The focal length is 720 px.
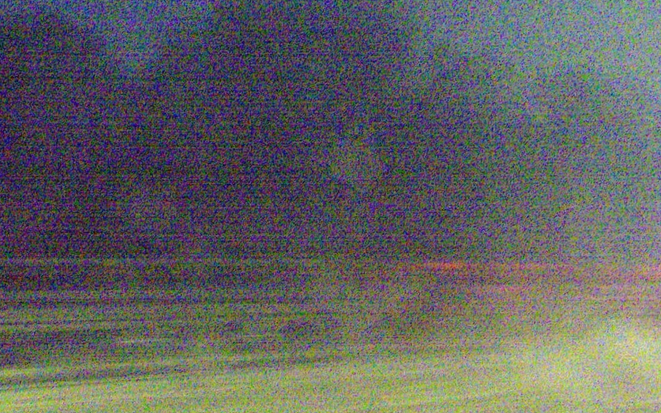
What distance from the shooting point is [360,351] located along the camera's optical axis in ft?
33.7

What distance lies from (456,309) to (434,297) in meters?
1.05

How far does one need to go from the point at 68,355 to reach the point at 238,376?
2.36 m

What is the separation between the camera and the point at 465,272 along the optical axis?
17.1 meters

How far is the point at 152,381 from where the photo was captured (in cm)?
775

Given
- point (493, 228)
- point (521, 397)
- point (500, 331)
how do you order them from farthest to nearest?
point (493, 228)
point (500, 331)
point (521, 397)

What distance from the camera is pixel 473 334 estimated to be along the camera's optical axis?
42.6 feet

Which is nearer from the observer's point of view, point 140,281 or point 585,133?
point 140,281

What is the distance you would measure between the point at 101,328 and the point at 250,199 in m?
33.1

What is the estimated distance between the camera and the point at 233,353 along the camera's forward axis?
1000cm

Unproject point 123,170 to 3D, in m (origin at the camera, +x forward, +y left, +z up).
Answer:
(44.75, 13.02, 2.17)

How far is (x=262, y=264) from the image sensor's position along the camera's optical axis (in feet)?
44.8

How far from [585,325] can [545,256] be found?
349 centimetres

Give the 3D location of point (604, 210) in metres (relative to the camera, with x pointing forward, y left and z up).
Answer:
(44.01, -15.77, -0.32)

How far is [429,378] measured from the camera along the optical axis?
8.33m

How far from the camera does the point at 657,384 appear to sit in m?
8.56

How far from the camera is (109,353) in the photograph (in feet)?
30.1

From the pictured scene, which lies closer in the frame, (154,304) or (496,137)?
(154,304)

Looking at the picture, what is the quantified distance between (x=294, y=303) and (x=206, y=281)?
150 centimetres

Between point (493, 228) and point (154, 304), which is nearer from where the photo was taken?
point (154, 304)

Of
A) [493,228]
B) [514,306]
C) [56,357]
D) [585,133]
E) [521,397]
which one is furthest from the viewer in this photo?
[585,133]

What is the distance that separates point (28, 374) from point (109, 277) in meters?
3.77

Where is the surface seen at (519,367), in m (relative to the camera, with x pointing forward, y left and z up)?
(9.46, -2.40, -1.99)
